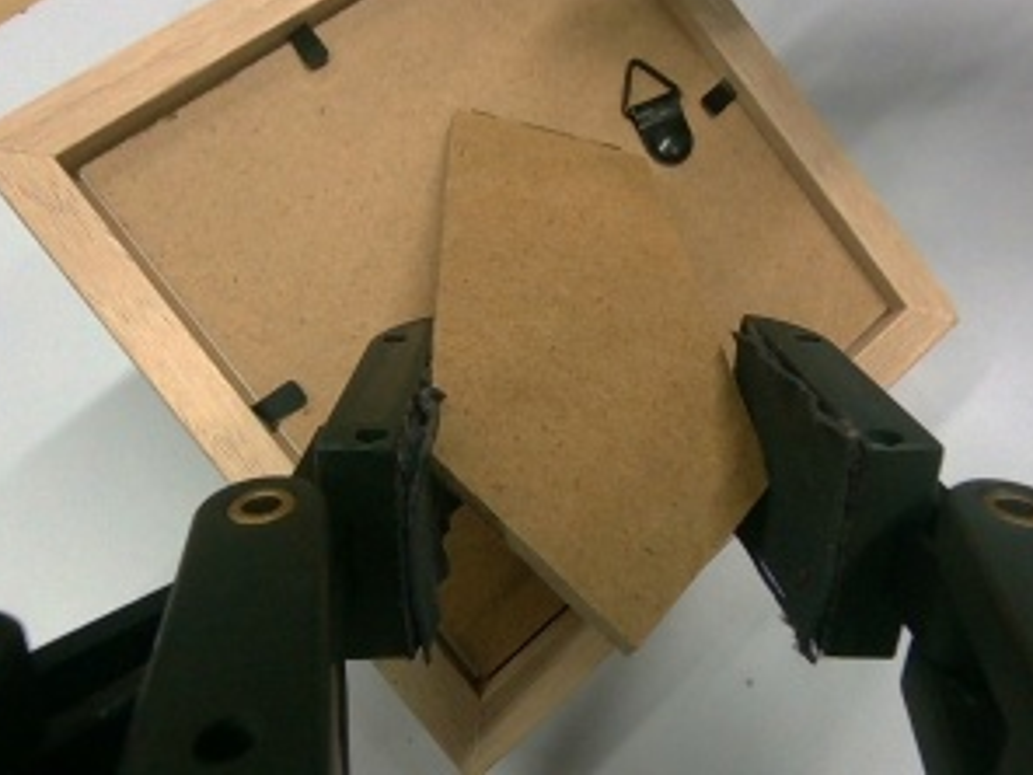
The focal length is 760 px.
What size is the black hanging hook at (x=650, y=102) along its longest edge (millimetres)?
18 mm.
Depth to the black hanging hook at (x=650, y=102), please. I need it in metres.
0.124 m.
